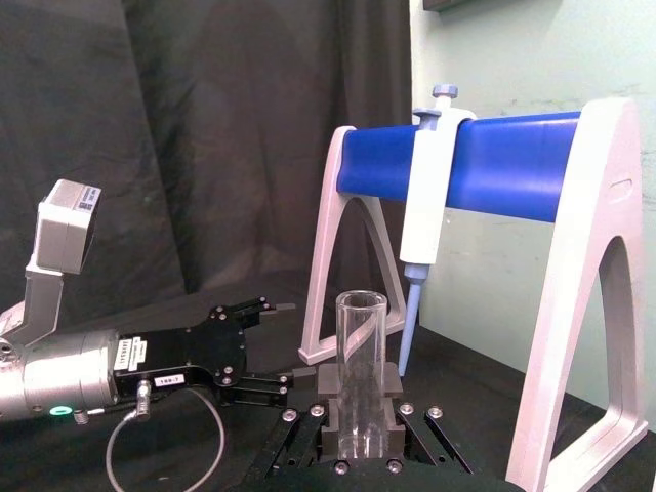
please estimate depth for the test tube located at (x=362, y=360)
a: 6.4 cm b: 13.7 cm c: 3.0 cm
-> b: 13.7 cm
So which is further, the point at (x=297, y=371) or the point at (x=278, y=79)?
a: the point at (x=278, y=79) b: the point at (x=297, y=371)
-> a: the point at (x=278, y=79)
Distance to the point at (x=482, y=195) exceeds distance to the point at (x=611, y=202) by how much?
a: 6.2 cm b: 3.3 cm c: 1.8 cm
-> a: 6.2 cm
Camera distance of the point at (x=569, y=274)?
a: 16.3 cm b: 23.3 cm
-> b: 23.3 cm
